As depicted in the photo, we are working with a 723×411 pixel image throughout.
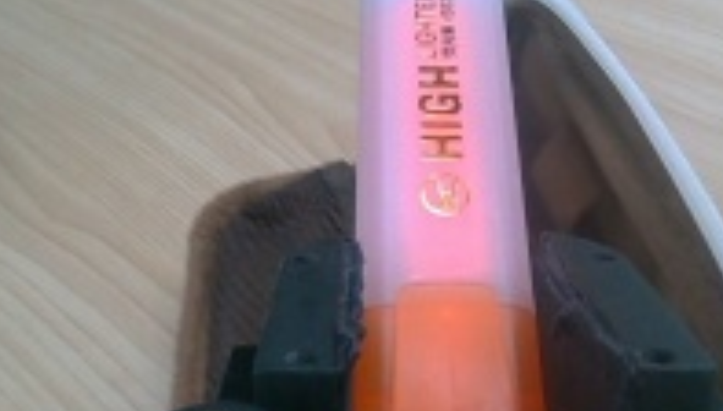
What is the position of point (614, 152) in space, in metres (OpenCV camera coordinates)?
(0.048, -0.010, 0.150)

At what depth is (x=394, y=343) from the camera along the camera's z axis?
90 millimetres

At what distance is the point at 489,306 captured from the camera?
0.301 ft

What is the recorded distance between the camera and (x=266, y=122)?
0.359 metres

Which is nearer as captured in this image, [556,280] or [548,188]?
[556,280]

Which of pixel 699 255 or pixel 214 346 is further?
pixel 214 346

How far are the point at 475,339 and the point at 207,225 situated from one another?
16.5 centimetres

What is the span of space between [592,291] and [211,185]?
25.8cm

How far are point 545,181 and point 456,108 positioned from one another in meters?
0.076

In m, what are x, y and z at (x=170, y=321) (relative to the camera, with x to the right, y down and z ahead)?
(-0.065, 0.040, 0.273)

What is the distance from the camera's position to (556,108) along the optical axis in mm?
178

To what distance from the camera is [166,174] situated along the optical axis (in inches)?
13.26

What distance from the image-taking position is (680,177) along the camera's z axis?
12.7 cm

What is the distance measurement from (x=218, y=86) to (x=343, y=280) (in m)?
0.309

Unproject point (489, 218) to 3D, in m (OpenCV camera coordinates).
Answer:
(0.016, 0.002, 0.097)

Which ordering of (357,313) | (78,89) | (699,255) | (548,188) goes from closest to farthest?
(357,313), (699,255), (548,188), (78,89)

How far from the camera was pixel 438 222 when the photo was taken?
0.097 meters

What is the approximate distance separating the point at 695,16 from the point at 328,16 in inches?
7.33

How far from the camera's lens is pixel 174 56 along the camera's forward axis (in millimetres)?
411

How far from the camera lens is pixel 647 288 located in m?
0.086

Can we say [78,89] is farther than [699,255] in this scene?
Yes

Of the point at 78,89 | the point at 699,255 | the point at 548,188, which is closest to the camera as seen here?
the point at 699,255

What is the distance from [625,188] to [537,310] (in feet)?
0.199
